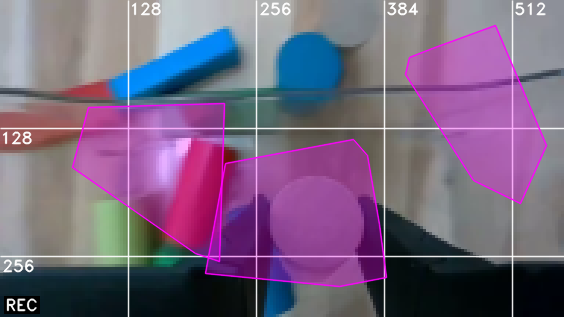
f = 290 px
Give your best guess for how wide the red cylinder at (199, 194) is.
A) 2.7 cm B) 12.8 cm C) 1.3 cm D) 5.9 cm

A)

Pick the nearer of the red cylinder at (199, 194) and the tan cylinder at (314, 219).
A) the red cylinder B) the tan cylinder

B)

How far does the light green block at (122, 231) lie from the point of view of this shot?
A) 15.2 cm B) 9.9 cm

A)

